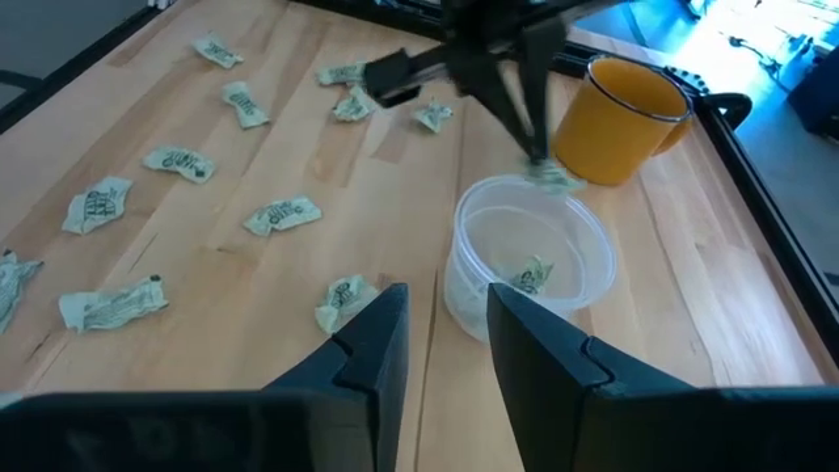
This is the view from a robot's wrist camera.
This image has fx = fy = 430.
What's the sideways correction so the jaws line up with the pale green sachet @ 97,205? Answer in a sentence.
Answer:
The lateral move that lines the hand up with the pale green sachet @ 97,205 is 0.242 metres to the left.
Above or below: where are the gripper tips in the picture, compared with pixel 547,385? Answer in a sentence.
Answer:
In the picture, the gripper tips are above pixel 547,385.
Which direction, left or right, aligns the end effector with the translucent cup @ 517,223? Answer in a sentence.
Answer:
To grasp the translucent cup @ 517,223, the jaws have to slide right.
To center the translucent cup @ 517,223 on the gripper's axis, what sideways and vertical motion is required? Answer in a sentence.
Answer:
The alignment correction needed for the translucent cup @ 517,223 in the tool frame is 0.064 metres to the right and 0.051 metres down.
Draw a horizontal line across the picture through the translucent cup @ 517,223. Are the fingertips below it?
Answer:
Yes.
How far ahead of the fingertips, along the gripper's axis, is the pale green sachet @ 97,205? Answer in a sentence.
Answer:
To be level with the pale green sachet @ 97,205, the gripper must still advance 0.198 metres.
